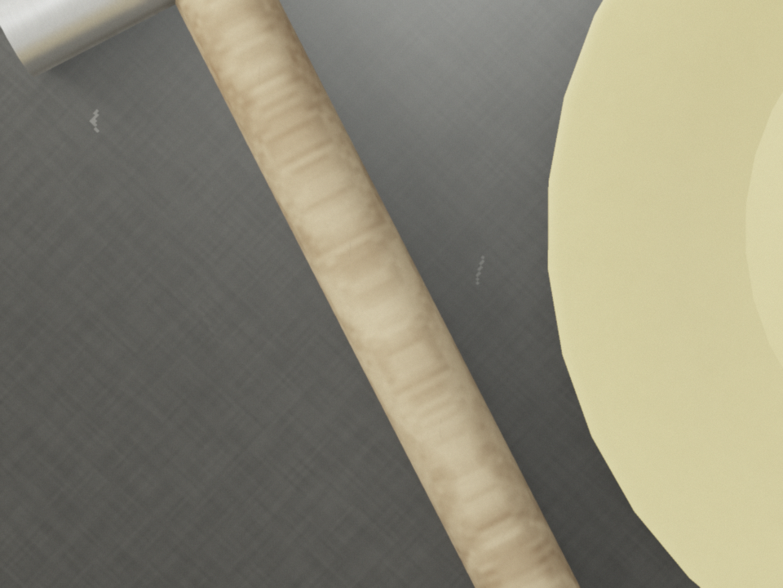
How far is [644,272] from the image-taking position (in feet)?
1.86

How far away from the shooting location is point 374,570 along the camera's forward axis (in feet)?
1.91

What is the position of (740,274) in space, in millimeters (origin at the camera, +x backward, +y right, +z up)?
(-577, 94, 5)

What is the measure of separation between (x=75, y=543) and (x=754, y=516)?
18.4cm

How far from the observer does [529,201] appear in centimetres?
58.1

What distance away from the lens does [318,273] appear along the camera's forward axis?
563 mm

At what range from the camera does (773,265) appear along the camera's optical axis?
1.895 ft

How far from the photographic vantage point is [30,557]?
583 millimetres

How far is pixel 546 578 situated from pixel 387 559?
4.8 cm

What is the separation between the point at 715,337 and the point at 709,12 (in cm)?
8.7

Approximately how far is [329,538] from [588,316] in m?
0.10

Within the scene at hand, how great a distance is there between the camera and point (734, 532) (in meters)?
0.56

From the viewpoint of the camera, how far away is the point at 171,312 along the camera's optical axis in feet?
1.91

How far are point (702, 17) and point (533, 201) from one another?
0.07m

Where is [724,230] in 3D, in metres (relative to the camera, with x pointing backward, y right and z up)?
(-0.575, 0.090, 0.017)

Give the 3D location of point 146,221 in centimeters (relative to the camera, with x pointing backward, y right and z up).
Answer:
(-58.1, -6.7, 2.0)

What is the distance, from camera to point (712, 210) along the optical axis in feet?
1.88

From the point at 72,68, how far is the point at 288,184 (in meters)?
0.07
